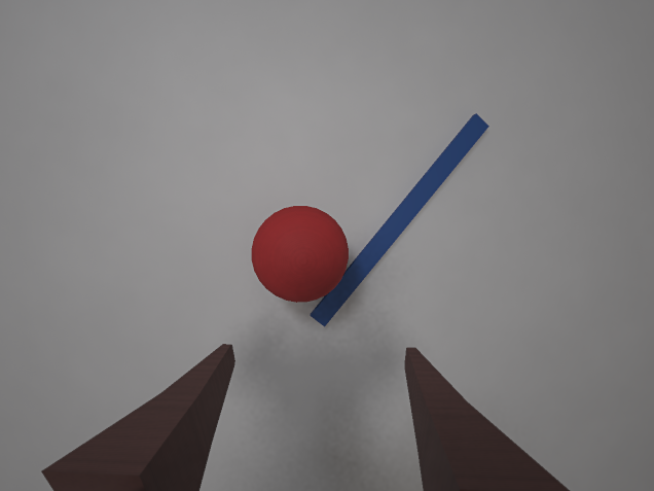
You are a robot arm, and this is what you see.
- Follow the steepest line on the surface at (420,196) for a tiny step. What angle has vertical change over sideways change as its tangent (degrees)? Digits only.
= 0
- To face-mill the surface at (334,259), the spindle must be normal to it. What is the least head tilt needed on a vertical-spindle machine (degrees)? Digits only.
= 38
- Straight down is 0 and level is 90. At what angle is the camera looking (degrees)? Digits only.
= 10
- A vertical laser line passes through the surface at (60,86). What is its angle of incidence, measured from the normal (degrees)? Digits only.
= 0
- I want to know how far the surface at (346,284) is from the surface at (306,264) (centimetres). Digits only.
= 7.8
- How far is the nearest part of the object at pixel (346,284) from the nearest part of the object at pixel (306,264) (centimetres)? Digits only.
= 1.7
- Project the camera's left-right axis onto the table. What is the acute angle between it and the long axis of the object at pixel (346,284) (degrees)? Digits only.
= 50
